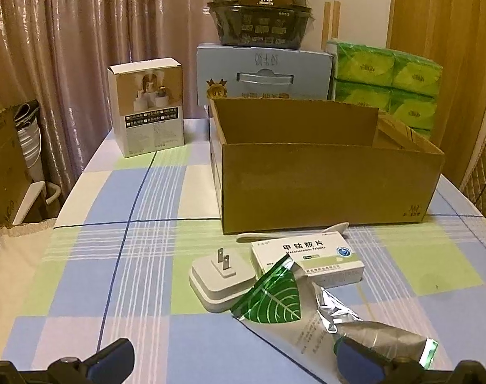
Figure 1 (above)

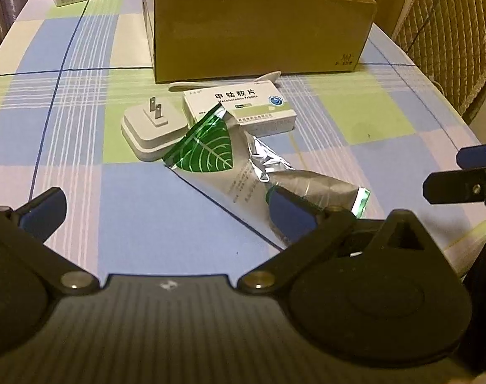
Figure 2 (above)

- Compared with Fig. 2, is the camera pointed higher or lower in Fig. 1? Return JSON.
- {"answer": "higher"}
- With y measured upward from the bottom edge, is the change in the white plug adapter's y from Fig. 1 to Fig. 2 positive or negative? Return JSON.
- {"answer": "positive"}
